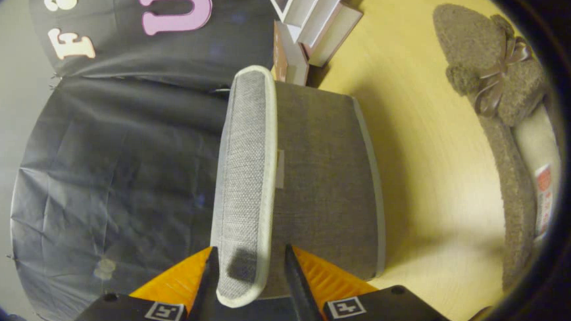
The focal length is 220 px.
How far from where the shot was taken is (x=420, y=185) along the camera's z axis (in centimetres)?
19.9

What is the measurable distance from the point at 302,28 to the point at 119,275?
42.46 inches

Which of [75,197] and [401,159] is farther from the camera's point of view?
[75,197]

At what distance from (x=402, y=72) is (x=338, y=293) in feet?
0.88

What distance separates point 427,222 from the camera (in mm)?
181

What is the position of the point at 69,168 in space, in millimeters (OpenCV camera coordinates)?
(-961, 36, 603)

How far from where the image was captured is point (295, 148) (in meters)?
0.21

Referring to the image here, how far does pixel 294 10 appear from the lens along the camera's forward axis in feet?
0.91

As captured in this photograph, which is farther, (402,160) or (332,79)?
(332,79)

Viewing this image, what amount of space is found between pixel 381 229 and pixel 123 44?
1.20m

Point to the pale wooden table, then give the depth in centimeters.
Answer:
[419,137], 20.5 centimeters

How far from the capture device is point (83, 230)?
0.55 m

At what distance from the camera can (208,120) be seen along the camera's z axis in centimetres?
98.5

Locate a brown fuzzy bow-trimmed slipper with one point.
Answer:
(491, 70)

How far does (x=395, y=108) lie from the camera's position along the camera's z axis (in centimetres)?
23.7

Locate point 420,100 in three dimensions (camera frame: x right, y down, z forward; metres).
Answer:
(0.154, -0.076, 0.201)

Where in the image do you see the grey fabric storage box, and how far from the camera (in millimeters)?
[326,183], 207 millimeters

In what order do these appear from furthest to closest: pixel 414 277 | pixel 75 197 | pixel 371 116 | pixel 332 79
1. pixel 75 197
2. pixel 332 79
3. pixel 371 116
4. pixel 414 277

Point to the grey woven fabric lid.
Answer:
(247, 183)

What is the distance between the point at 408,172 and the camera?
21.6cm

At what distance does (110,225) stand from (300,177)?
86.9cm
